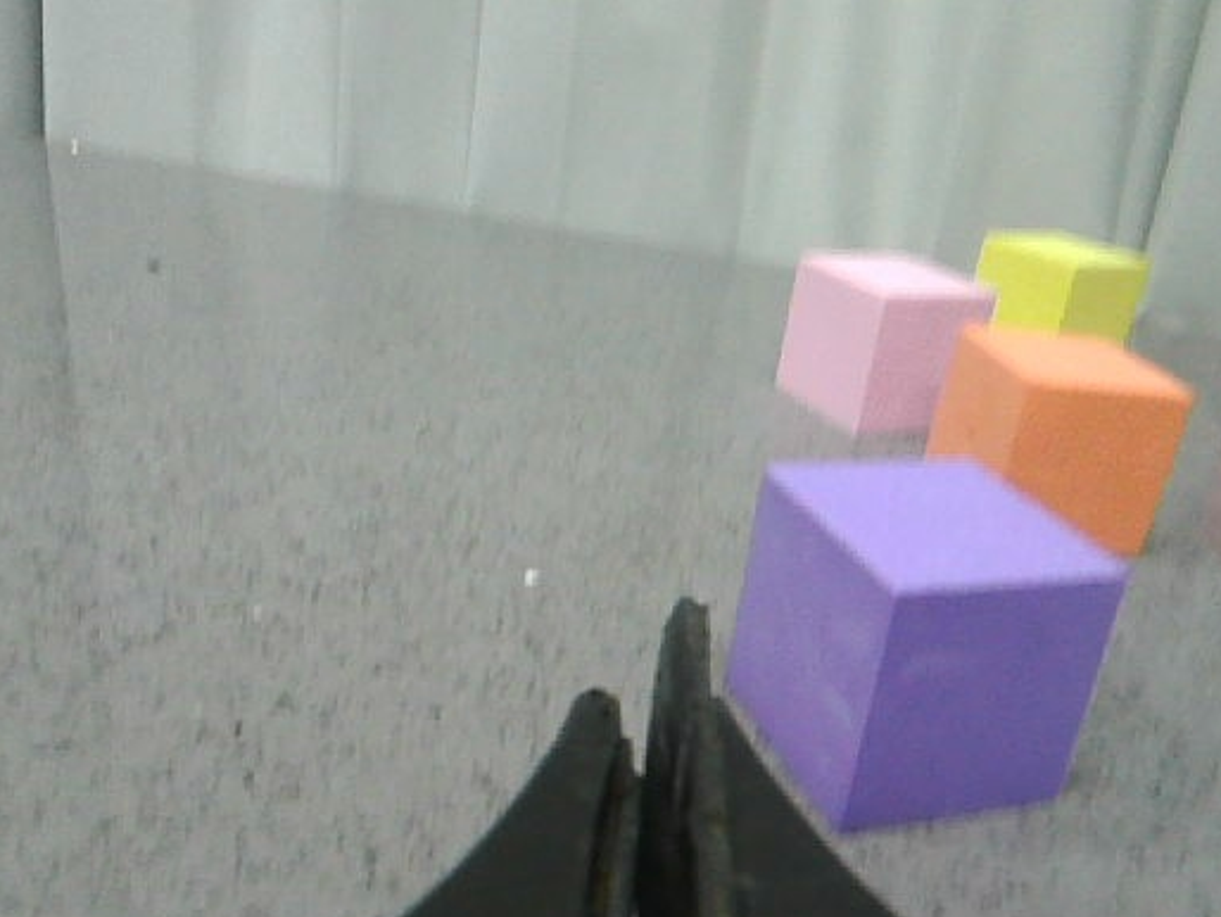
Centring the pink cube at 875,317 horizontally in the photo means moving it to the left.
the on-screen vertical direction for getting the purple cube at 922,628 to the pink cube at 875,317 is up
the pink cube at 875,317 is the destination; in depth from the camera, the purple cube at 922,628 goes farther
